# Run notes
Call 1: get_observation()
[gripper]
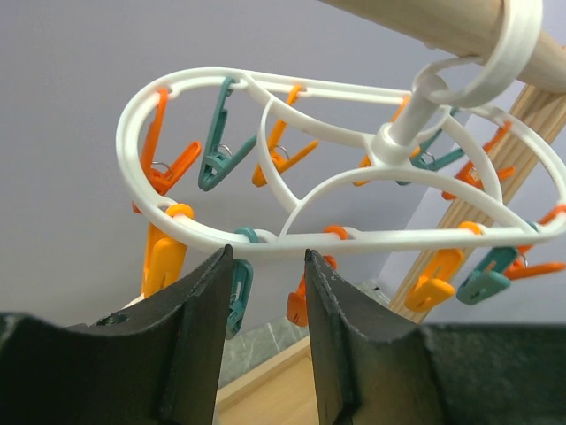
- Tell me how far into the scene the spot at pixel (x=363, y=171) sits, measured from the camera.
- 19.5 cm.
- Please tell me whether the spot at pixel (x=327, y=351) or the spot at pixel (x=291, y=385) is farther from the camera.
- The spot at pixel (x=291, y=385).
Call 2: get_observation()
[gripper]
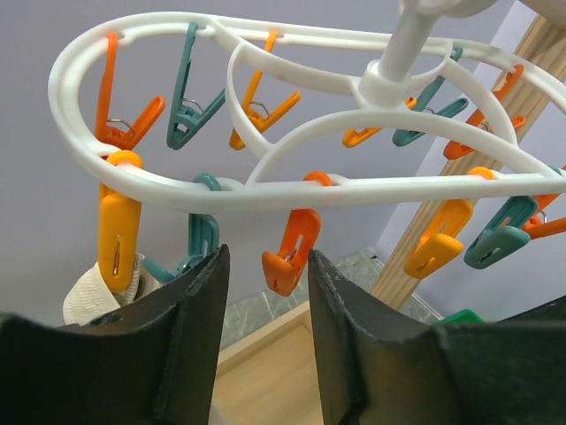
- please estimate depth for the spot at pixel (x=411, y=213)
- 85.0 cm.
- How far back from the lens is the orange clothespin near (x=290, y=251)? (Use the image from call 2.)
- 17.2 cm.
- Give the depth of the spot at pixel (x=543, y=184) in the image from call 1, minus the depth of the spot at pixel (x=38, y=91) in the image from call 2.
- 36.8 cm.
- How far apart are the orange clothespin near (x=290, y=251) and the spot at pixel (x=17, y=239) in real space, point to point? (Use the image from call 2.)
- 32.0 cm.
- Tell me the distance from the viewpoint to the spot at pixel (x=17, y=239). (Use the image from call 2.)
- 34.4 cm.
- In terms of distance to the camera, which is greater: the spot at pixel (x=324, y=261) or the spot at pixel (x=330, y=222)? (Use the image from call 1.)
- The spot at pixel (x=330, y=222).
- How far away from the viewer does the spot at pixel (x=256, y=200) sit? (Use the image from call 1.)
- 50.3 cm.
